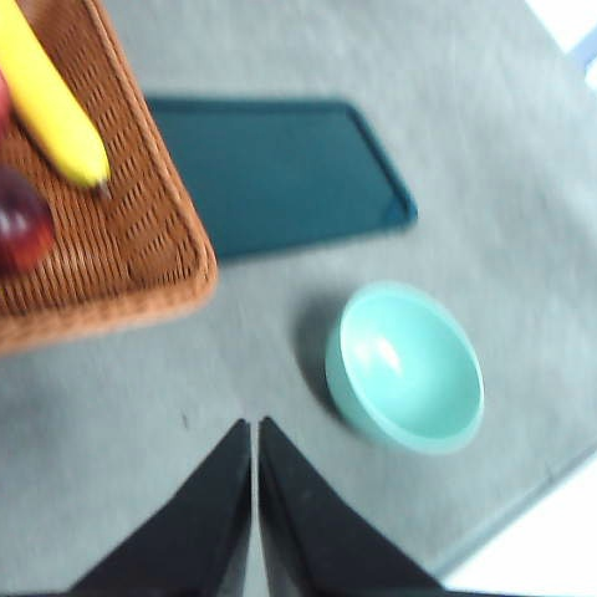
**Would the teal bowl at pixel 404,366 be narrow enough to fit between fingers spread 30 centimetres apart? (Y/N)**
Y

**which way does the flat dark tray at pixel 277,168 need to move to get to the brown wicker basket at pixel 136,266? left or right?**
Left

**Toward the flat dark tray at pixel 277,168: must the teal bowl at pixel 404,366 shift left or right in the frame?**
Left

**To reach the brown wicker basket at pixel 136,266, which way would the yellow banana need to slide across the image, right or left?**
Right

